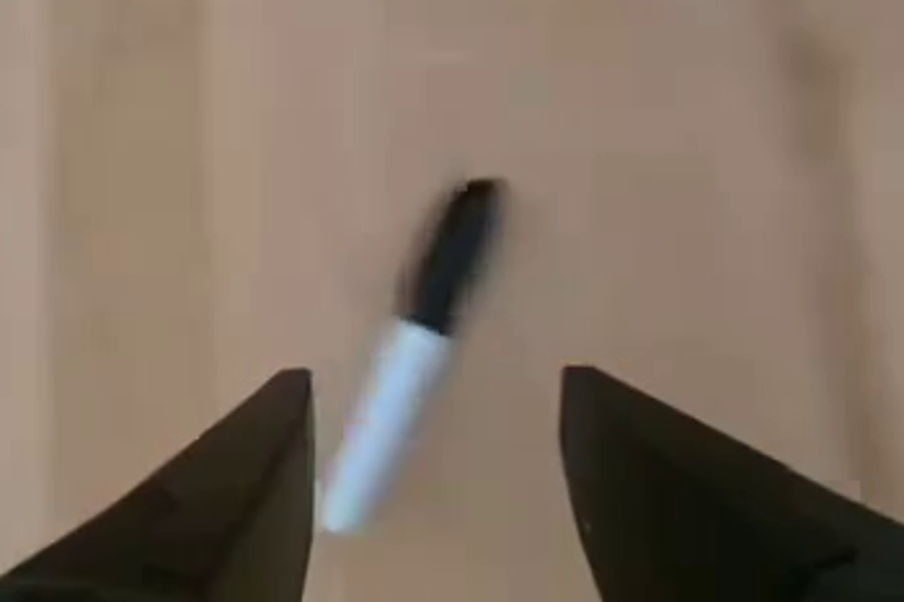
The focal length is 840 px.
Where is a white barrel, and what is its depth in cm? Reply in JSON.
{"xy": [409, 363], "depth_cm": 19.4}
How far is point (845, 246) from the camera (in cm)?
18.3
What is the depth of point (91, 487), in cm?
21.0
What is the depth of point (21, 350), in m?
0.219
